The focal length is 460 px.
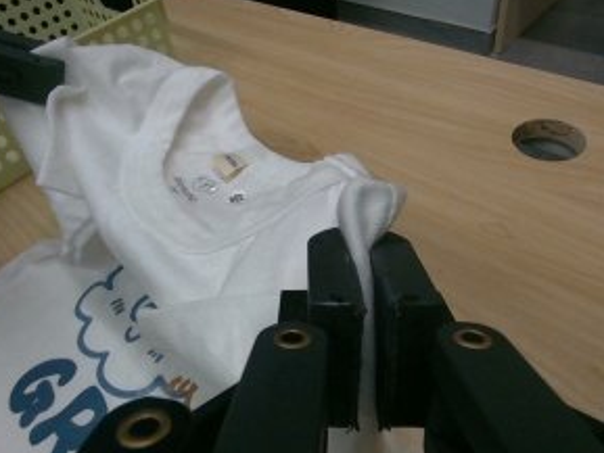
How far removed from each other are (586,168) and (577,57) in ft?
4.55

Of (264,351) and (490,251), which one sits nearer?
(264,351)

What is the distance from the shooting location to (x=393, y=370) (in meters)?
0.08

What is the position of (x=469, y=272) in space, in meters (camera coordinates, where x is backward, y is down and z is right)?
(-0.260, 0.027, 0.097)

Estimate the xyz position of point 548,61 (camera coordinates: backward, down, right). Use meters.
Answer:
(-1.417, -0.522, 0.781)

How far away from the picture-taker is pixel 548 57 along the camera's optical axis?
4.687ft

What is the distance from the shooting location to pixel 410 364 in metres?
0.08

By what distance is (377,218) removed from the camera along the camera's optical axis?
11.0 centimetres

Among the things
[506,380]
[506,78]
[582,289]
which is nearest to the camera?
[506,380]

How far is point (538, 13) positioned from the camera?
5.138ft

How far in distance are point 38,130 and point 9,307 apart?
134 mm

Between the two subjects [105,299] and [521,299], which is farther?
[105,299]

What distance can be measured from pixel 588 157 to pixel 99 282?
34.1 centimetres

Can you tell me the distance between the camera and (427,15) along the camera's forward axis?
5.240 ft

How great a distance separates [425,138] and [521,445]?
0.32 m

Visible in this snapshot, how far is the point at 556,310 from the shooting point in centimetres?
23.5

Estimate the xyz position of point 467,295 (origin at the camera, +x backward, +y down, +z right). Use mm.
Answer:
(-251, 39, 92)

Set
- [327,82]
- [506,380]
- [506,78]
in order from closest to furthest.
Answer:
[506,380] → [506,78] → [327,82]

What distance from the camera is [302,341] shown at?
70 millimetres

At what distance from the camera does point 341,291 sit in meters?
0.08

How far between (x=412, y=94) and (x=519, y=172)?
124 mm

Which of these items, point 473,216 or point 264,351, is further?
point 473,216

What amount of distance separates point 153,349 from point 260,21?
1.371 ft
